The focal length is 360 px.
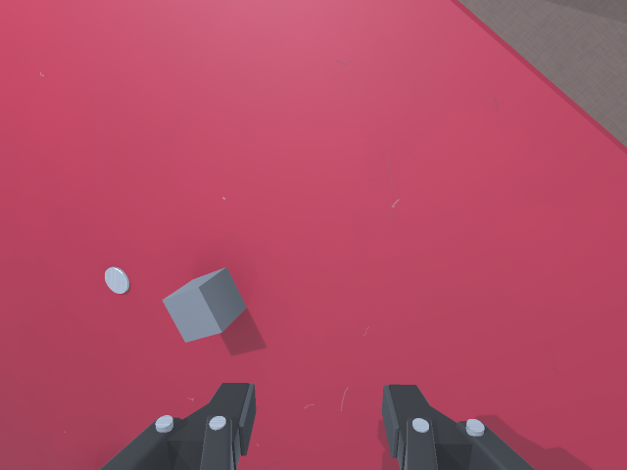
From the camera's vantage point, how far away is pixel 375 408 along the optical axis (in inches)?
7.93

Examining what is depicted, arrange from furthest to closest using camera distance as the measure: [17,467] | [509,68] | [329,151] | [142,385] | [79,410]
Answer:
[17,467] → [79,410] → [142,385] → [329,151] → [509,68]

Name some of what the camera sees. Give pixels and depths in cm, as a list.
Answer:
- coin (117, 280): 23.3 cm
- block (205, 305): 18.3 cm

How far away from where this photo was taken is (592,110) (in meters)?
0.728

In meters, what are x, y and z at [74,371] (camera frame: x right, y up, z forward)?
(-0.188, -0.108, 0.283)

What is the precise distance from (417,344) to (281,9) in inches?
6.60

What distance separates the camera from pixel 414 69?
0.144 metres

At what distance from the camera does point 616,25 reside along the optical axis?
0.678 m

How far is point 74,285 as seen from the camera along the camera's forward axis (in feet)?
0.824

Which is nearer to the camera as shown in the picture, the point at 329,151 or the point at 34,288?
the point at 329,151

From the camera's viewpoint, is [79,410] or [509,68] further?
[79,410]

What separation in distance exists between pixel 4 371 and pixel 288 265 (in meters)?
0.307

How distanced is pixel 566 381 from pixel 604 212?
0.079 meters

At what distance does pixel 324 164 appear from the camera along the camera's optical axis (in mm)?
168

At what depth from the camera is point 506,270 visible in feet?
0.514

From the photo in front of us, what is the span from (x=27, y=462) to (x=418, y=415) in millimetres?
438

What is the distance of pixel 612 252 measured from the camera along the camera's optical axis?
142 millimetres

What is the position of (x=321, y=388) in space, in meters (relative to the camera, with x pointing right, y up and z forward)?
(0.005, -0.089, 0.209)
